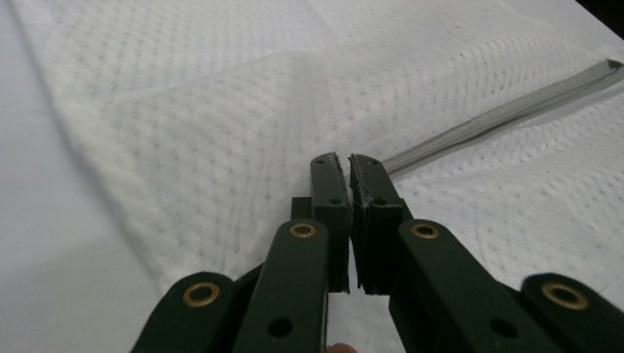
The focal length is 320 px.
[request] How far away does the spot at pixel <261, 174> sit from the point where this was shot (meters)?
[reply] 0.126
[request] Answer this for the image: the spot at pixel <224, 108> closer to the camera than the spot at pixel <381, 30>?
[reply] yep
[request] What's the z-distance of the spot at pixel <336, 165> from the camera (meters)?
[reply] 0.107
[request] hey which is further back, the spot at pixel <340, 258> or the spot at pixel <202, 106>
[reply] spot at pixel <202, 106>
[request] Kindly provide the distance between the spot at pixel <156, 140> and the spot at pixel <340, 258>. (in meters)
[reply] 0.092
